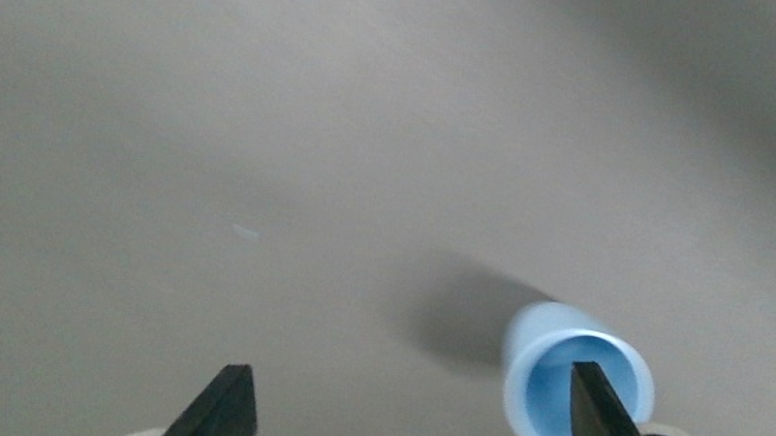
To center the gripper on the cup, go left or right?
The cup? right.
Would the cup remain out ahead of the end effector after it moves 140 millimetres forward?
yes
